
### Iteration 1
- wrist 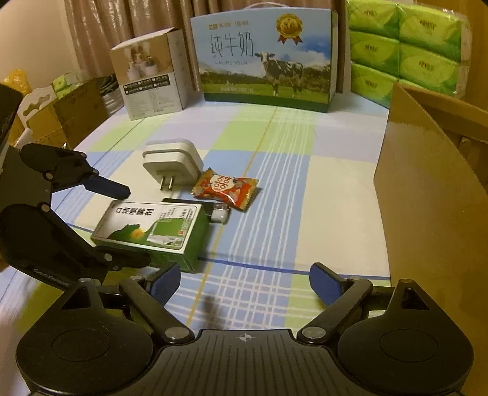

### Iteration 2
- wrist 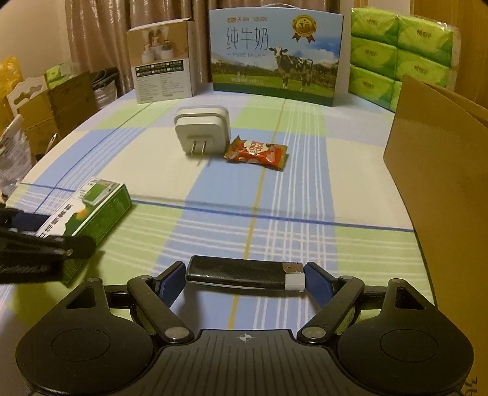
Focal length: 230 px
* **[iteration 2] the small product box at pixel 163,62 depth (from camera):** 0.41 meters
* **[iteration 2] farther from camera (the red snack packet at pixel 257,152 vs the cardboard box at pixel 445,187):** The red snack packet

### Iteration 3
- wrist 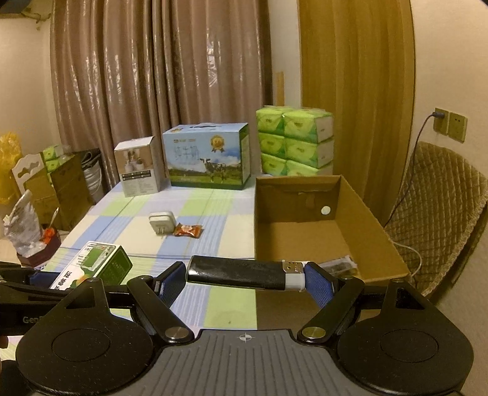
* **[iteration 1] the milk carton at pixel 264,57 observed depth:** 0.37 meters
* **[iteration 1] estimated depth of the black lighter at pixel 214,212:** 0.24 meters
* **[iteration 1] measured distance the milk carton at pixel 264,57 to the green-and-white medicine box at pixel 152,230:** 0.35 meters
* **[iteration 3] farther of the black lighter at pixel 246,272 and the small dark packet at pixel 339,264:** The small dark packet
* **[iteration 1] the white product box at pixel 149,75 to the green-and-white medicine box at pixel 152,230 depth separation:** 0.21 meters
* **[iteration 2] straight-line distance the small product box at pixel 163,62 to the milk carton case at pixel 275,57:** 0.23 meters
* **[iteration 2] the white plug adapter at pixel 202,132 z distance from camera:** 0.25 meters
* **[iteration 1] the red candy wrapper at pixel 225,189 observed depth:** 0.25 meters
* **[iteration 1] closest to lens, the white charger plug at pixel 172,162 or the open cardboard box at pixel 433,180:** The open cardboard box
